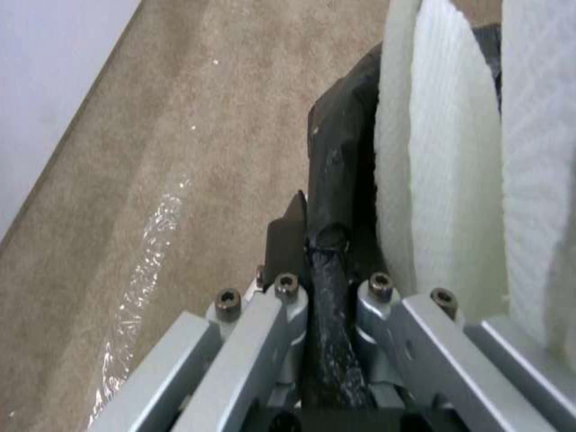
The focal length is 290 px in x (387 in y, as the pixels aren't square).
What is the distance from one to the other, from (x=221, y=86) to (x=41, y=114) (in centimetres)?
32.8

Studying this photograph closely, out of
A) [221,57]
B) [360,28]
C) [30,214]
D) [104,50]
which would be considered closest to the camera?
[30,214]

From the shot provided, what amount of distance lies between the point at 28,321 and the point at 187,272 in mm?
230

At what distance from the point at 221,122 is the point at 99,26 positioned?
0.27 metres

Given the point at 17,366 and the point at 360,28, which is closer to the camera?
the point at 17,366

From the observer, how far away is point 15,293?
444 millimetres

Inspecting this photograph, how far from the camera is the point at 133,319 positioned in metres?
0.46

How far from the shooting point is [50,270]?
1.519 feet

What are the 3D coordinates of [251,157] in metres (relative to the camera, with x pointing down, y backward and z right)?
(-0.088, -0.605, -0.075)

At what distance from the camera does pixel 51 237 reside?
1.580 feet

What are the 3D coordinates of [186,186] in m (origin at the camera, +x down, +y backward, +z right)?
(-0.039, -0.557, -0.193)

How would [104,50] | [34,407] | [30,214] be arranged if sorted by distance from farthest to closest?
[104,50] > [30,214] > [34,407]

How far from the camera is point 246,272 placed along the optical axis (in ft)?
1.70

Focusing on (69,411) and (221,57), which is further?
(221,57)

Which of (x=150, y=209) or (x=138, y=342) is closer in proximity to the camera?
(x=138, y=342)

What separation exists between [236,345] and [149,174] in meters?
0.55

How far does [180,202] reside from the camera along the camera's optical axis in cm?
54.4

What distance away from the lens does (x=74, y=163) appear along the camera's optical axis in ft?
1.76

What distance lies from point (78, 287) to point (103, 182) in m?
0.15

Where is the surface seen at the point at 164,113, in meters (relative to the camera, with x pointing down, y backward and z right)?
(-0.157, -0.608, -0.256)

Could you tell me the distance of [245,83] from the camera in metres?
0.68

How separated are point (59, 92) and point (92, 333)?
0.31 meters

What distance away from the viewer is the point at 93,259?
481mm
